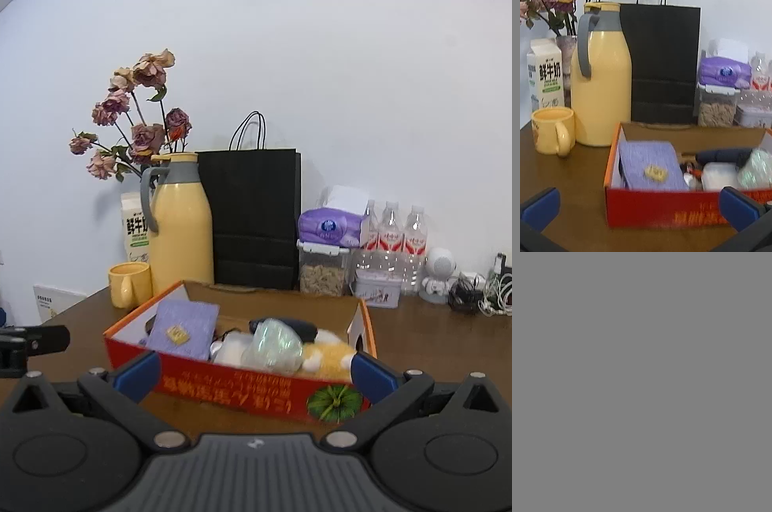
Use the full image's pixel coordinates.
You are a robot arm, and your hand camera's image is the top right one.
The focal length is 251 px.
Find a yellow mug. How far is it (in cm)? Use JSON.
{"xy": [553, 131], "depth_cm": 48.9}
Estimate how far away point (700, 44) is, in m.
0.717
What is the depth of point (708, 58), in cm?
64.1
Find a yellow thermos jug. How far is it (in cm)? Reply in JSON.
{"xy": [602, 91], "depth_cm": 51.5}
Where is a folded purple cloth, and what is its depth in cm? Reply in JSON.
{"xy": [650, 165], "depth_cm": 39.7}
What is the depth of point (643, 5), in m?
0.592
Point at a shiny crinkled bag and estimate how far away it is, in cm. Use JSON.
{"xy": [759, 168], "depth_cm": 30.3}
